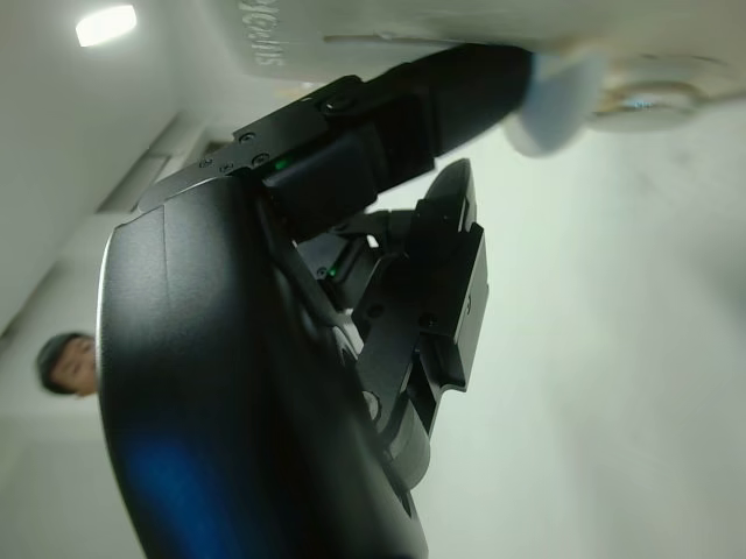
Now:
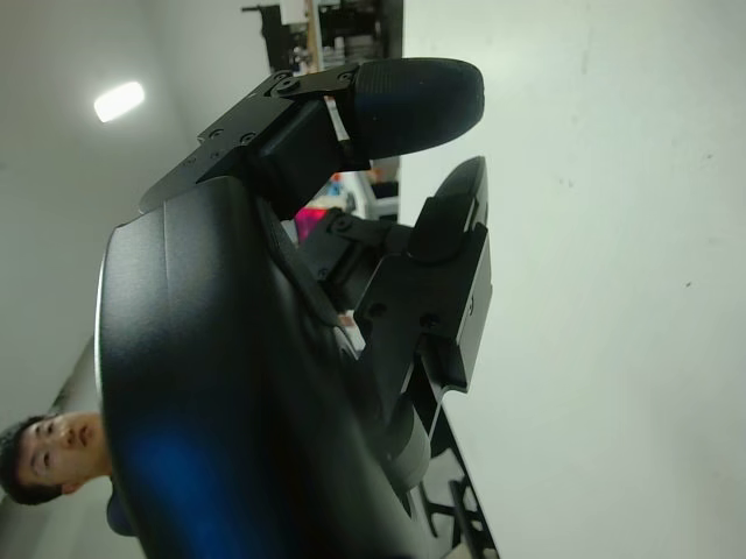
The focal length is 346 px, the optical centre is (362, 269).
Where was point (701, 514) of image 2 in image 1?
out of view
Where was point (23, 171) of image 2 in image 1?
out of view
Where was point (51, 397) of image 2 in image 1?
out of view
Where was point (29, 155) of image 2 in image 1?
out of view
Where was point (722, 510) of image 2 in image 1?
out of view
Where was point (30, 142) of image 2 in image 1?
out of view
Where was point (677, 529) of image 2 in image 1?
out of view
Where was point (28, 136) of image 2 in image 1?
out of view
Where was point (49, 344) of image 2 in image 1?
out of view
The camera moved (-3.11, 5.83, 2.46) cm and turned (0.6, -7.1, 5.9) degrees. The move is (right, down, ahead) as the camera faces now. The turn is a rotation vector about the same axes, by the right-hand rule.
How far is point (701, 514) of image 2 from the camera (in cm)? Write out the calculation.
Same point in image 1: out of view, so can't triangulate
Estimated depth ≈ 17.5 cm
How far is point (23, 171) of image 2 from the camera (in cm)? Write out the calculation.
Same point in image 1: out of view, so can't triangulate
Estimated depth ≈ 221.9 cm
